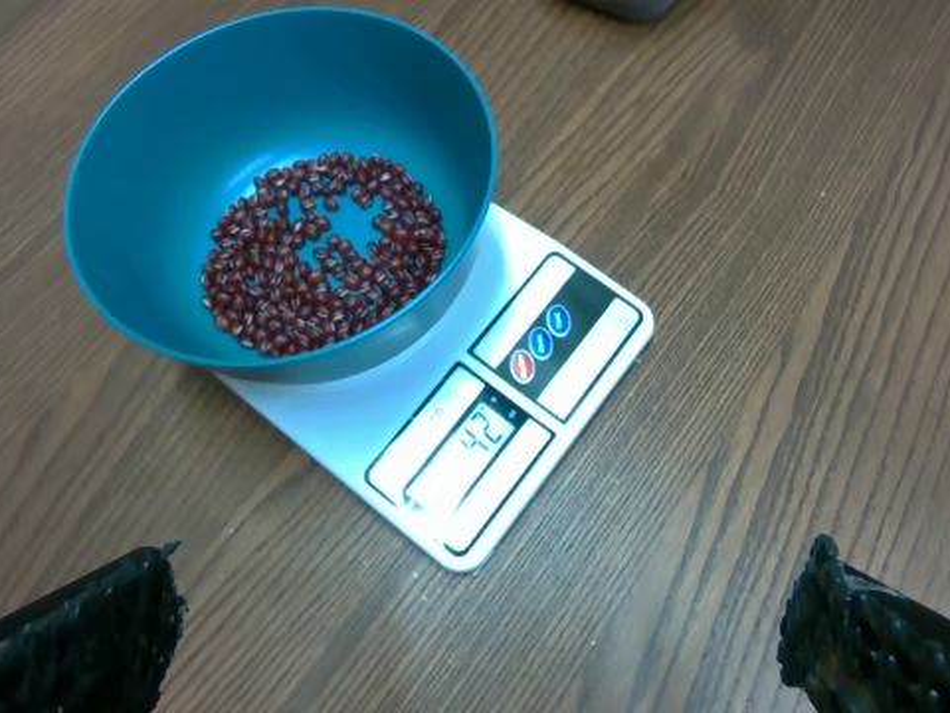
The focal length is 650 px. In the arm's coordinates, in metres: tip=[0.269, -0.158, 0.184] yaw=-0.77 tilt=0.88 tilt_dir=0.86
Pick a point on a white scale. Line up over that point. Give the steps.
White scale: pixel (444, 432)
Where the gripper would land: (523, 625)
Gap right in the picture ≈ -0.033 m
Gap up in the picture ≈ 0.078 m
Picture right, in the arm's axes = (cos(yaw), sin(yaw)) = (cos(-0.77), sin(-0.77)) = (0.718, -0.696)
Picture up, in the arm's axes = (-sin(yaw), cos(yaw)) = (0.696, 0.718)
Move = gap right × picture right + gap up × picture up = -0.033 × (0.718, -0.696) + 0.078 × (0.696, 0.718) = (0.031, 0.079) m
Goal = tip + move = (0.269, -0.158) + (0.031, 0.079) = (0.300, -0.079) m
Length of the move = √(0.031² + 0.079²) = 0.085 m
Lined up before moving (within 0.02 m)? 0.085 ≥ 0.02, so no
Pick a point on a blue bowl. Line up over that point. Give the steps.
Blue bowl: pixel (303, 82)
Where the gripper would land: (523, 625)
Gap right in the picture ≈ -0.097 m
Gap up in the picture ≈ 0.232 m
Picture right, in the arm's axes = (cos(yaw), sin(yaw)) = (cos(-0.77), sin(-0.77)) = (0.718, -0.696)
Picture up, in the arm's axes = (-sin(yaw), cos(yaw)) = (0.696, 0.718)
Move = gap right × picture right + gap up × picture up = -0.097 × (0.718, -0.696) + 0.232 × (0.696, 0.718) = (0.092, 0.234) m
Goal = tip + move = (0.269, -0.158) + (0.092, 0.234) = (0.361, 0.076) m
Length of the move = √(0.092² + 0.234²) = 0.251 m
Lined up before moving (within 0.02 m)? 0.251 ≥ 0.02, so no
